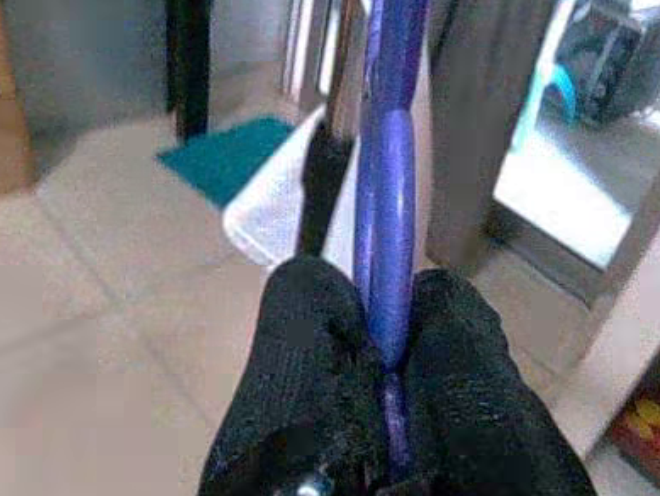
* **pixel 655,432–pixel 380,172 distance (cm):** 96.5
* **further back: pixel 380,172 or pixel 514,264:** pixel 514,264
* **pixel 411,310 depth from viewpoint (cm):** 8.3
